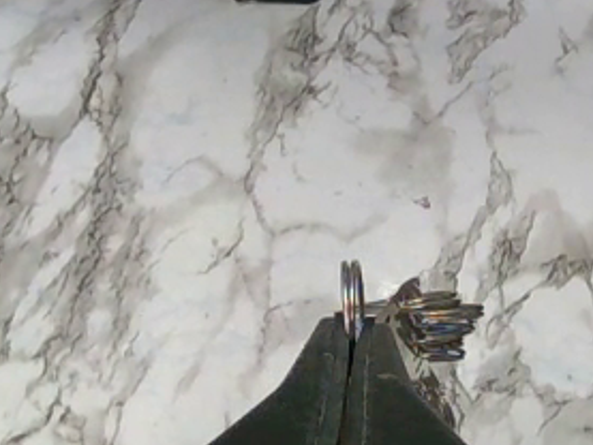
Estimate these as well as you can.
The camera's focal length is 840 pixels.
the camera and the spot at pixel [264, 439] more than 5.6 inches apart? no
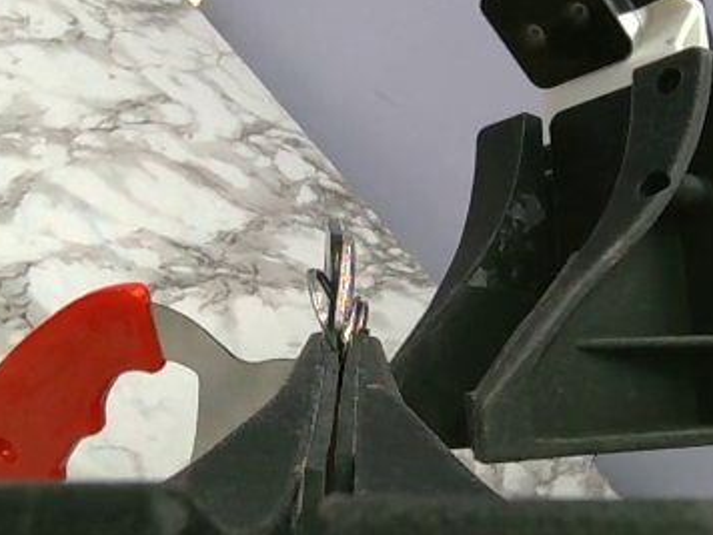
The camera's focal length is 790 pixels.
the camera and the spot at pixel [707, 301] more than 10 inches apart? no
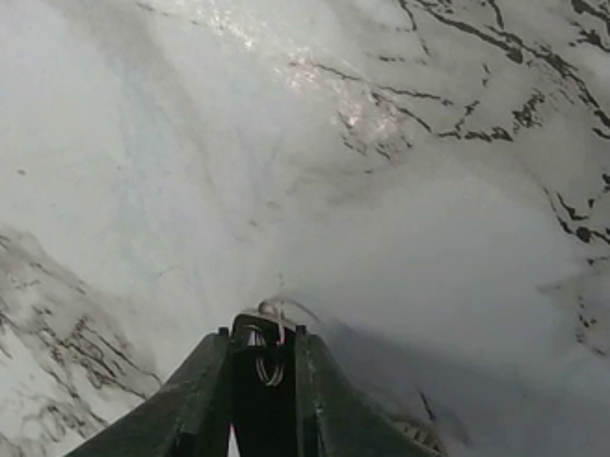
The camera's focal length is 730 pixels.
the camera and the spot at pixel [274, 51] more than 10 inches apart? no
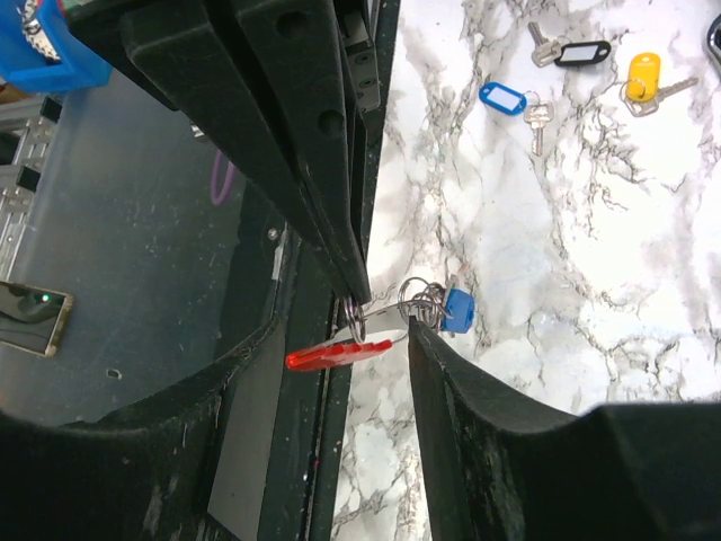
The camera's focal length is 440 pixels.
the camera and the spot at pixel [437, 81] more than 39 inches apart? no
